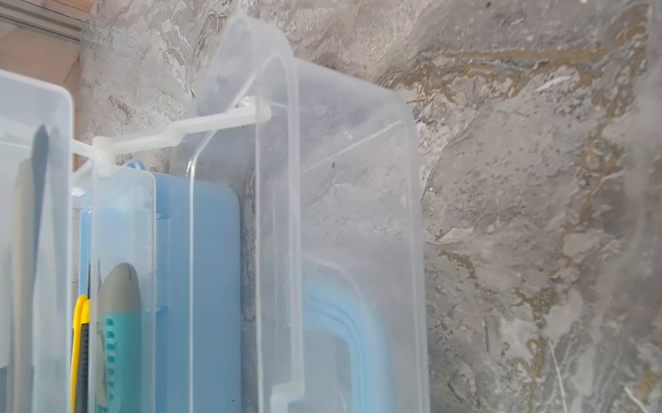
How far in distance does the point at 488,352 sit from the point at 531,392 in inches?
0.71

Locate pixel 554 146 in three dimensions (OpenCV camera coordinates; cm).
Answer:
(7.3, -1.8, 13.5)

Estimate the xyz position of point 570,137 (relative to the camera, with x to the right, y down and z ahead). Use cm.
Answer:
(7.6, -2.0, 13.2)

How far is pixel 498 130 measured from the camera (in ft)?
0.491

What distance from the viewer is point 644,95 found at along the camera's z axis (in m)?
0.119

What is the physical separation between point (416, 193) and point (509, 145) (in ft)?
0.136

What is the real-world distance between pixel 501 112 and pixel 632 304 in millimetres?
72

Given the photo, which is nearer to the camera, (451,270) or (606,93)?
(606,93)

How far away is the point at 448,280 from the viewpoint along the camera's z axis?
159mm

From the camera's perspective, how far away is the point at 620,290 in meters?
0.118

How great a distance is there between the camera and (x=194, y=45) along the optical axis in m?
0.358

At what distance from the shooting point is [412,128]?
0.178 metres

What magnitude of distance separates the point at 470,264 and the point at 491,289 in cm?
1.2

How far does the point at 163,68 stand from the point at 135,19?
128 mm

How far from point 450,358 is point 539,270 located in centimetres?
4.7

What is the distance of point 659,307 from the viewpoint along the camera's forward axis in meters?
0.111

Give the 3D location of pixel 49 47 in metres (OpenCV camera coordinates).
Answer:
(-0.538, -0.283, 0.777)

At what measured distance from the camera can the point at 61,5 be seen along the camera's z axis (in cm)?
74.5

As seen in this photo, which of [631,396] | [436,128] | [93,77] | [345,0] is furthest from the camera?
[93,77]

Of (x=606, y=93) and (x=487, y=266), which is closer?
(x=606, y=93)

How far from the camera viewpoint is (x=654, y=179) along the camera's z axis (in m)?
0.115

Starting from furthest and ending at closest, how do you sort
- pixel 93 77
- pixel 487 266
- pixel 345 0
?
pixel 93 77 > pixel 345 0 > pixel 487 266

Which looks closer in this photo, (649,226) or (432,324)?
(649,226)
